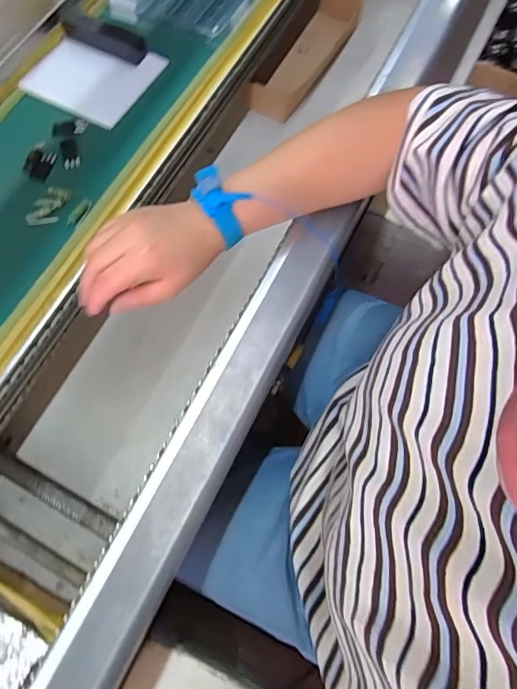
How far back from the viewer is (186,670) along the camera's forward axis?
547 mm

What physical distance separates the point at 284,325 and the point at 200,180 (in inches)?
5.50

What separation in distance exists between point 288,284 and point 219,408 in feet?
0.412

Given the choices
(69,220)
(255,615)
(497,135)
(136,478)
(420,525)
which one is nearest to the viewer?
(420,525)

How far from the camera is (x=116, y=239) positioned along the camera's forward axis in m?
0.381

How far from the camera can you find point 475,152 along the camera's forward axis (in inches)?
13.64

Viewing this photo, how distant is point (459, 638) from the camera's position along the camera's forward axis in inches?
9.11

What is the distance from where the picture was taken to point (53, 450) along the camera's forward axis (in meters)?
0.490

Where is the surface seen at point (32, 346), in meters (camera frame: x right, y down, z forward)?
(-0.196, -0.001, 0.421)

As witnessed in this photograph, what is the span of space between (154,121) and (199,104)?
2.01 inches

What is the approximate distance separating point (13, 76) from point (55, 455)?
401 mm

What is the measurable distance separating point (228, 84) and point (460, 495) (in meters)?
0.477

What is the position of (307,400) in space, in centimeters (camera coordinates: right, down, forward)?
(5.6, 6.3, 63.7)

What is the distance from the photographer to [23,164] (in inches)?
18.93

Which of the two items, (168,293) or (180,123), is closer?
(168,293)

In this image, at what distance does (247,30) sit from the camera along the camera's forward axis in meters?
0.541

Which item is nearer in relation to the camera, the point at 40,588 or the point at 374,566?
the point at 374,566

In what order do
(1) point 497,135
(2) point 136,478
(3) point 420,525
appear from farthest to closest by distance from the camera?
1. (2) point 136,478
2. (1) point 497,135
3. (3) point 420,525

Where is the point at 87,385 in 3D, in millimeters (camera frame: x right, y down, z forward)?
(-177, 39, 508)

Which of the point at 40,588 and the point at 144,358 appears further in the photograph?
the point at 144,358

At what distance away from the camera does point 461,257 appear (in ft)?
1.090

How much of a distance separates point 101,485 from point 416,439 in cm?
31.6

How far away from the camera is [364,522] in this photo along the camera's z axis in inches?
11.95
